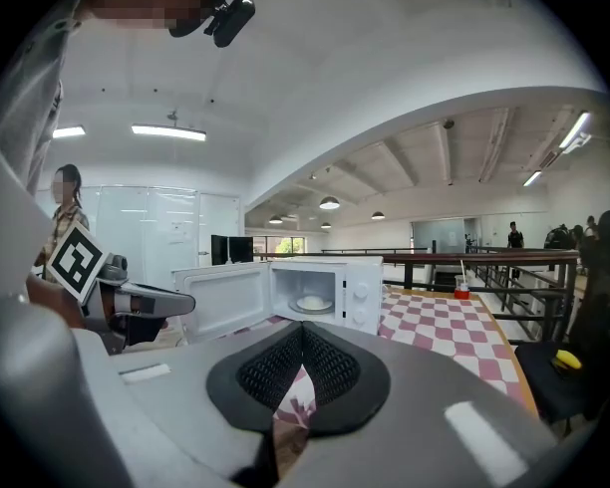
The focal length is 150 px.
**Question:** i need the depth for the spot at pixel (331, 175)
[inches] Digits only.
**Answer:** 177.9

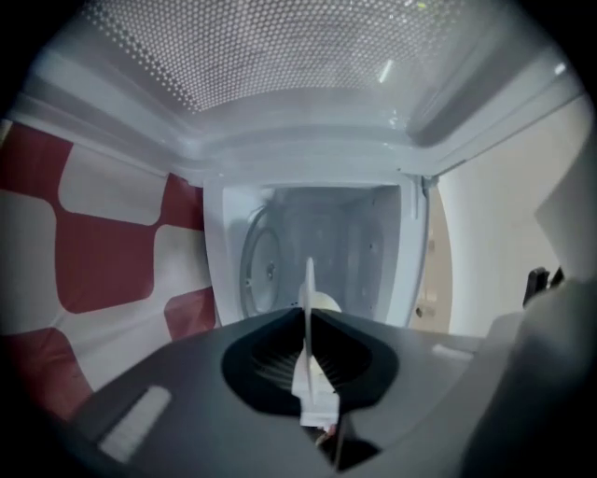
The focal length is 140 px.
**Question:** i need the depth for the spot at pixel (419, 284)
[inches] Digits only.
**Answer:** 5.1

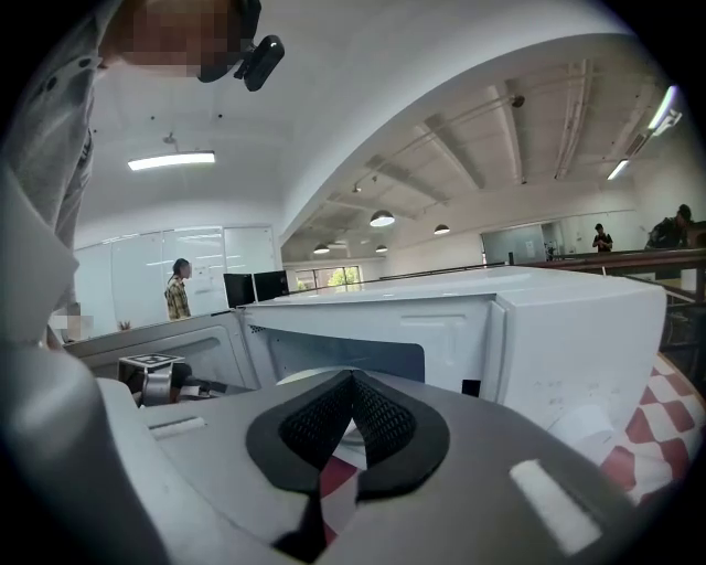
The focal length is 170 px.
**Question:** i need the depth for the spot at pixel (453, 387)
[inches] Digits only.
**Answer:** 3.8

